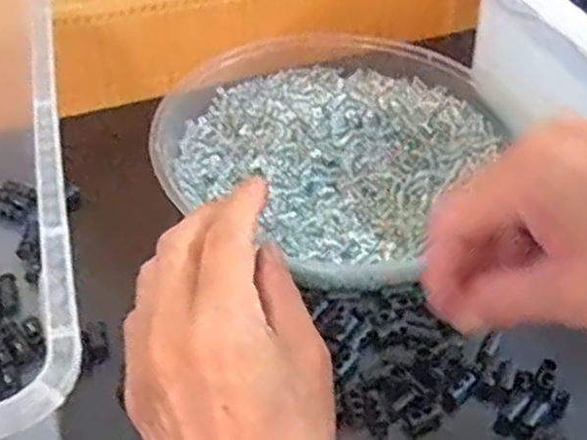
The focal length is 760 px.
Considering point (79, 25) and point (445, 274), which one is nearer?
point (445, 274)

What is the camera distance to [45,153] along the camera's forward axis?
0.951 ft

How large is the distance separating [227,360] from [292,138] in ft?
0.72

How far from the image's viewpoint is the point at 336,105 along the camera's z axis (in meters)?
0.48

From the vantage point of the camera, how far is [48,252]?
253 millimetres

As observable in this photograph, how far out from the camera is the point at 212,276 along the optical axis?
0.29 m

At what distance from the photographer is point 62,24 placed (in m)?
0.50

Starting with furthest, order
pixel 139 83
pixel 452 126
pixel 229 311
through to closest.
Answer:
1. pixel 139 83
2. pixel 452 126
3. pixel 229 311

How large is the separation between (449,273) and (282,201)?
16.5 cm

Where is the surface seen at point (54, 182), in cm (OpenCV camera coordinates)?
(-8.6, -1.3, 27.9)

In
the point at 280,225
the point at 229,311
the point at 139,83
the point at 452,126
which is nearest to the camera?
the point at 229,311

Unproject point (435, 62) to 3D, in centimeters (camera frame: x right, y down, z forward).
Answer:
(10.4, -11.5, 55.4)

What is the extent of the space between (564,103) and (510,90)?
58mm

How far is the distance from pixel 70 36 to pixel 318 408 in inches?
12.72

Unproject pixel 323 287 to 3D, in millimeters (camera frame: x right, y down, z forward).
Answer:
(17, 37, 420)

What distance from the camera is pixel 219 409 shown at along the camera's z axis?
0.28m

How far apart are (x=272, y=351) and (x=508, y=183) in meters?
0.11

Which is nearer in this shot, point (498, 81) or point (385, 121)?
point (385, 121)

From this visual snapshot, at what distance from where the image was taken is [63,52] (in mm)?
506

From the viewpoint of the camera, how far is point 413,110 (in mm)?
492

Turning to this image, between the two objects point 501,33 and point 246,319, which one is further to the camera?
point 501,33

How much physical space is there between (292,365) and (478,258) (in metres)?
0.09

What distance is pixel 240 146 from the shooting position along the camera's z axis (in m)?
0.50
